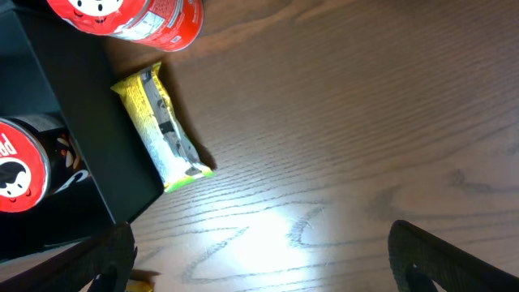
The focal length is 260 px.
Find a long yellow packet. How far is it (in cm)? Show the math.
Location: (144, 97)
Edge pixels: (135, 74), (187, 182)
Size in the image = √((187 − 135)² + (182 − 74)²) = 120 px
True size ≈ 11.6 cm
Distance = focal length × true size / size in the image = 260 × 11.6 / 120 = 25.1 cm
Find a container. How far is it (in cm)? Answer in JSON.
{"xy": [159, 23], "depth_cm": 18.1}
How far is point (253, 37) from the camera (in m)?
0.24
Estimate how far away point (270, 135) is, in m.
0.27
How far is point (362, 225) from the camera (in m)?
0.28
